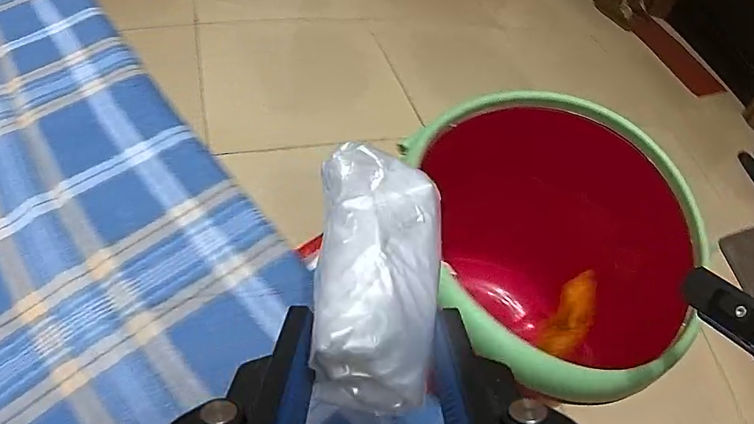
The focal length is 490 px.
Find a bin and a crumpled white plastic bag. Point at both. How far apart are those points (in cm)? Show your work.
Bin: at (669, 165), depth: about 34.6 cm
Crumpled white plastic bag: at (375, 282), depth: about 11.5 cm
Offset in the image plane: about 24.3 cm
Depth offset = 34.6 - 11.5 = 23.1 cm
Distance = sqrt(offset in the image plane^2 + depth offset^2) = sqrt(24.3^2 + 23.1^2) = 33.5 cm
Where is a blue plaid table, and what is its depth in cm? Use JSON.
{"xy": [16, 180], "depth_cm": 19.7}
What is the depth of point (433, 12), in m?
1.547
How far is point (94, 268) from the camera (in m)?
0.184
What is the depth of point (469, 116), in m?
0.365
